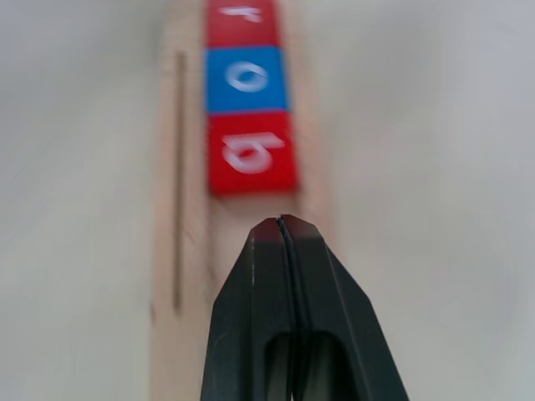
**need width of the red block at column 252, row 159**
approximately 1.1 inches

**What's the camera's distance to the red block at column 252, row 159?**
approximately 4.4 inches

